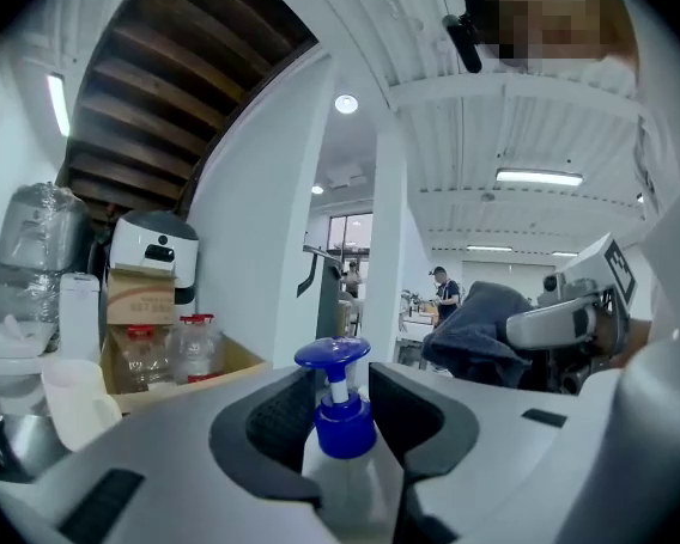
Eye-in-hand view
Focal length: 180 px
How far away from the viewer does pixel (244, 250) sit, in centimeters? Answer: approx. 82.7 cm
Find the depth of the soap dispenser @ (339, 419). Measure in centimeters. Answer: approx. 7.8 cm
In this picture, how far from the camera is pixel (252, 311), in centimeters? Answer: approx. 72.8 cm
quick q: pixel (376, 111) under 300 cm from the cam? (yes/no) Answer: yes
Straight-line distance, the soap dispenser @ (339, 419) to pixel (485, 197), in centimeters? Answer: approx. 297.8 cm
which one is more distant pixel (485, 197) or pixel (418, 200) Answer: pixel (418, 200)
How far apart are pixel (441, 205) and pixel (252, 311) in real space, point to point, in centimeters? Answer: approx. 363.6 cm
